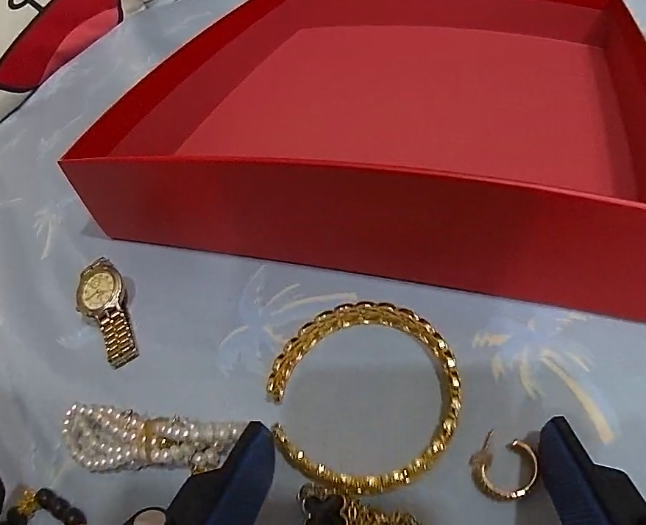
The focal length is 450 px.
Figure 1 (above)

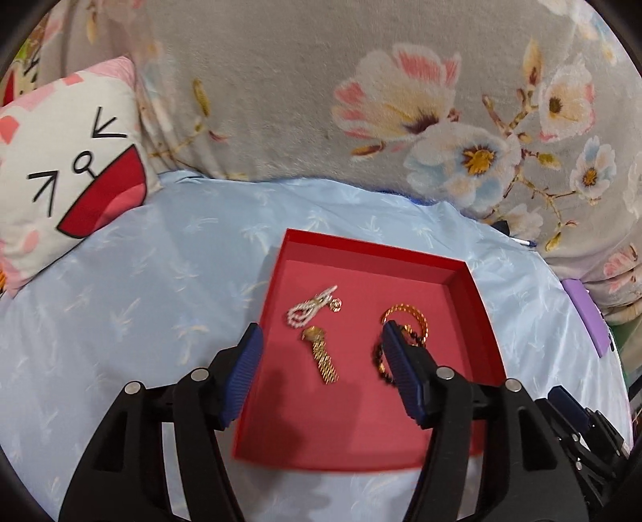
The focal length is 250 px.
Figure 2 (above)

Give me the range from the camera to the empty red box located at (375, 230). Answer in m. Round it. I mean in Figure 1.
0.14
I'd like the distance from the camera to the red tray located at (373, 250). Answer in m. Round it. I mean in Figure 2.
0.29
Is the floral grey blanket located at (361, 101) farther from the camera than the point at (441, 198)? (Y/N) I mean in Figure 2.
N
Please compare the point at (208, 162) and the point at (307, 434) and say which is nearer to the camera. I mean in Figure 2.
point at (307, 434)
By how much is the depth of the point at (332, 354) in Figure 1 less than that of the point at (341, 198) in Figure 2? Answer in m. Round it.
0.26
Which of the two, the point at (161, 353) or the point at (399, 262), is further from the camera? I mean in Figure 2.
point at (399, 262)
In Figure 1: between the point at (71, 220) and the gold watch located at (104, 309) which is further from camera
point at (71, 220)
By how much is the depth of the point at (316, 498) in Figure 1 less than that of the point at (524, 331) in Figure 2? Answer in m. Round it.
0.17
